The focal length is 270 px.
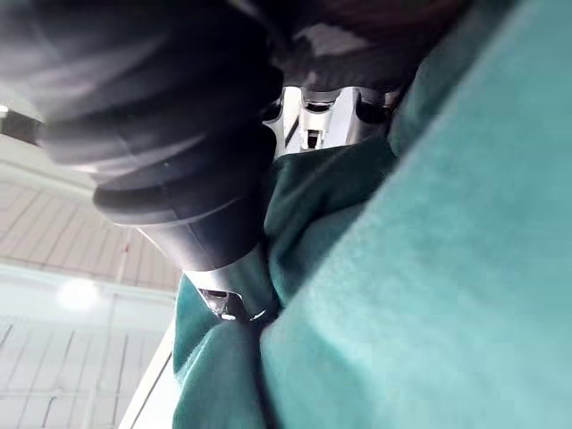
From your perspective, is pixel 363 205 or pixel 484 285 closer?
pixel 484 285

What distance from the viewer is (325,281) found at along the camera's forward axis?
6.4 centimetres

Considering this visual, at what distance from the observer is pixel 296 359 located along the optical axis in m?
0.06

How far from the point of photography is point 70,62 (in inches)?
1.68

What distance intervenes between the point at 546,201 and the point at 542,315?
1.7cm

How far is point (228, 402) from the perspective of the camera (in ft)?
0.21

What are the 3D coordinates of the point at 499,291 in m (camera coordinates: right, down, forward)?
(0.034, 0.010, 0.042)

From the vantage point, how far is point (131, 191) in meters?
0.06

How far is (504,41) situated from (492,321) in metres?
0.04

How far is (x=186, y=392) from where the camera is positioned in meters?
0.07

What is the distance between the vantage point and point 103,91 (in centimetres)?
4.6

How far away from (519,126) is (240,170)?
0.05 metres

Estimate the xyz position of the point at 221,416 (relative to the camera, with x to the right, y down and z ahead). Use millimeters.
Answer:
(-14, 45, 63)

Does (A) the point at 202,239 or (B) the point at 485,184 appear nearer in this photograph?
(B) the point at 485,184

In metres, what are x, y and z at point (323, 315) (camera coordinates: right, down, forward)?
(0.010, 0.021, 0.063)

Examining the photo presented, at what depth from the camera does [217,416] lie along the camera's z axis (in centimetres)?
6.3

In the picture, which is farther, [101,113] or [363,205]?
[363,205]

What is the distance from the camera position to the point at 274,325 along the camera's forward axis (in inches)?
2.71
